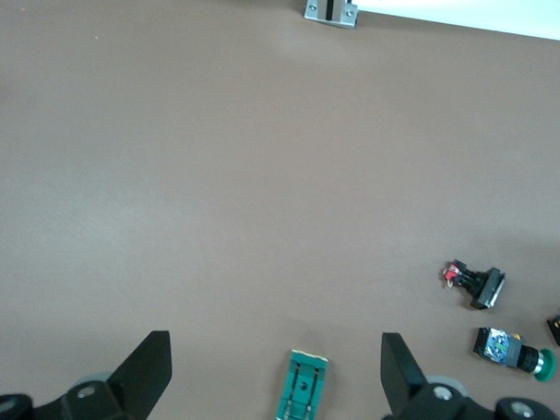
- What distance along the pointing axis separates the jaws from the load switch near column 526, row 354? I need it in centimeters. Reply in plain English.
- Moving straight along its axis, the tool tip reaches the level of the load switch near column 526, row 354 after 23.8 cm.
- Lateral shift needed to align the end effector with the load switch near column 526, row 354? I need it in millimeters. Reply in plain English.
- The left-right offset of the load switch near column 526, row 354 with respect to the end effector is 275 mm to the right.
